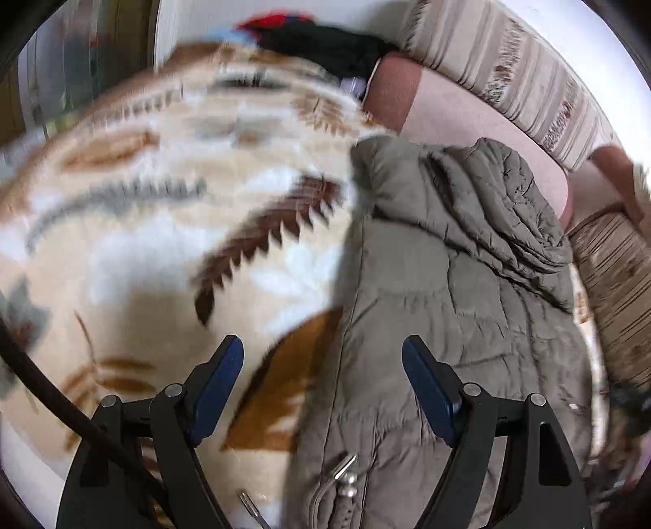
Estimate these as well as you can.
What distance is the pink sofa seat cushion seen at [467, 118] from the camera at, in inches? Maybe 18.0 inches.
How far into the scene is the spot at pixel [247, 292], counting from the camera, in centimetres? It's 18.4 centimetres away.
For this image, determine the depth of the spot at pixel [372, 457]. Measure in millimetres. Looks like 124 millimetres.
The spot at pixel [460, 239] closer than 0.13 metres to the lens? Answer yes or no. no
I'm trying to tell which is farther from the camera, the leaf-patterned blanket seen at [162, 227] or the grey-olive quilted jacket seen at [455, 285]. The grey-olive quilted jacket sits farther back.
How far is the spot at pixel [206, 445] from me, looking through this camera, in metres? 0.117 metres from the camera.
